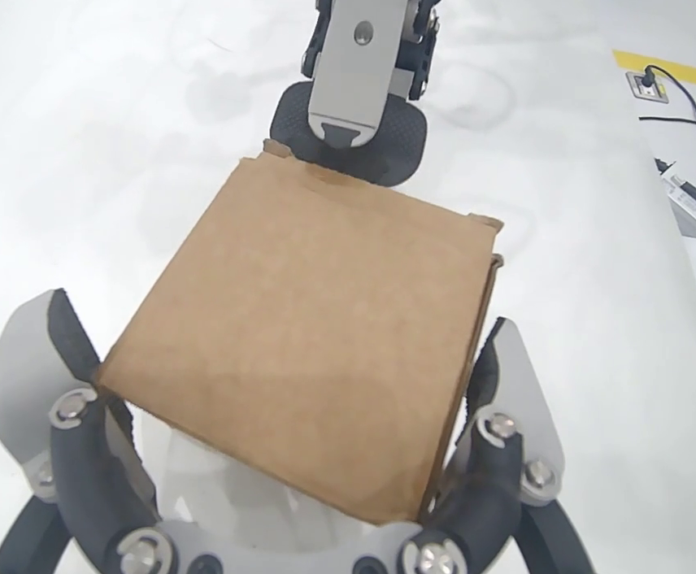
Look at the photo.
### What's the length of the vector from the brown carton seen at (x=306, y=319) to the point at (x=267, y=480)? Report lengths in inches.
3.5 in

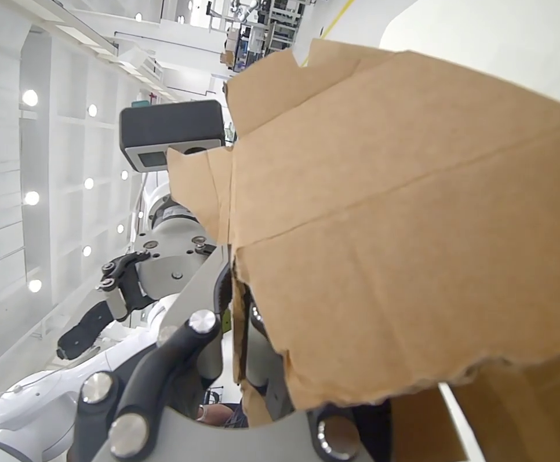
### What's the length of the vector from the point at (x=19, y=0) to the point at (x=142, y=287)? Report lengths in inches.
212.7 in

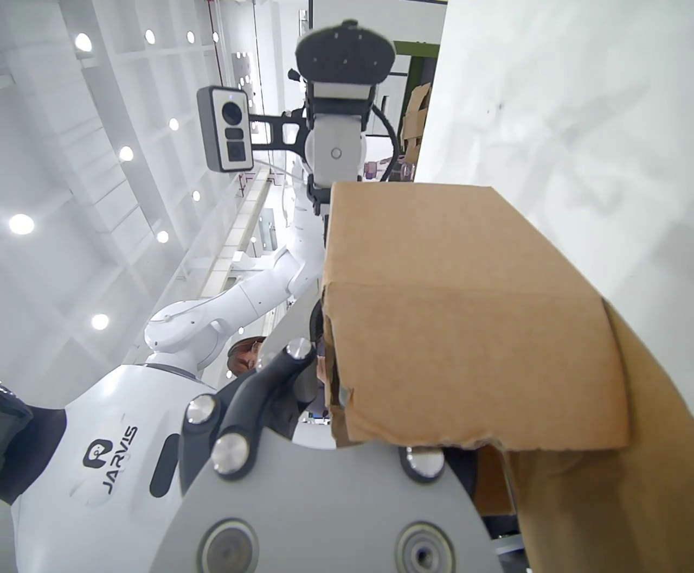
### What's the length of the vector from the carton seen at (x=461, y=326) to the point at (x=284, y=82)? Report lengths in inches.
305.4 in

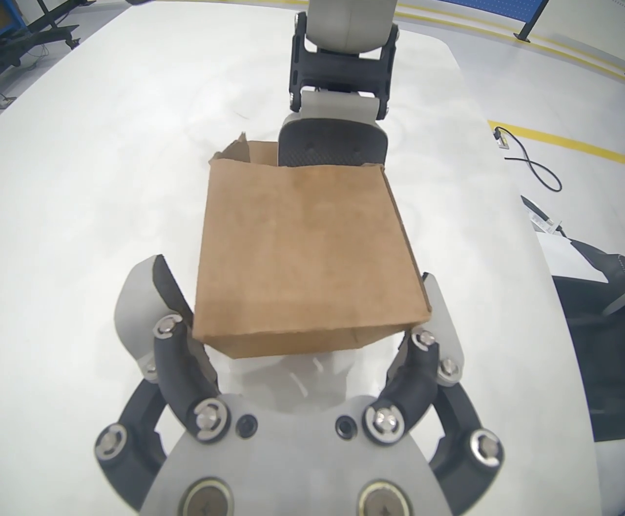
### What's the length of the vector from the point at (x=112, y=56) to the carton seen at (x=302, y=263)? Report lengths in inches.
17.1 in

